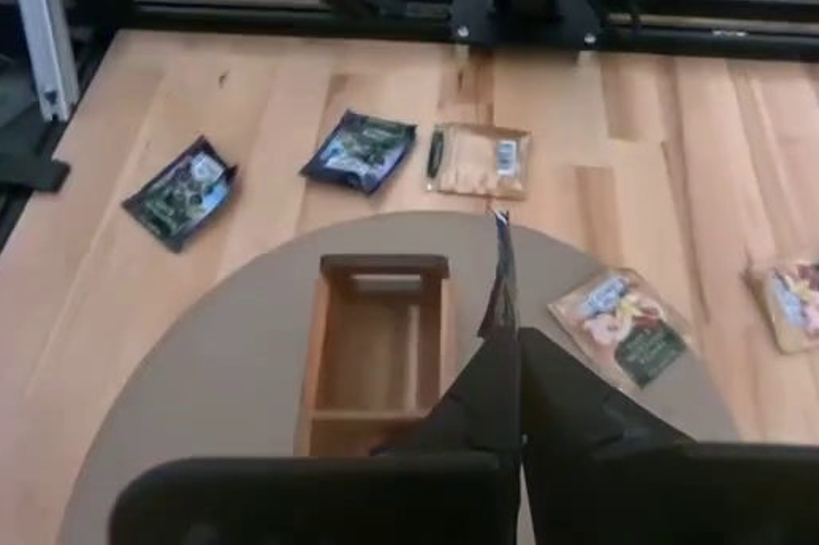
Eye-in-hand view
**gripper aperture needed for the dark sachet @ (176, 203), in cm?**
6.9 cm

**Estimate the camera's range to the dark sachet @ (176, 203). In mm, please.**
360 mm

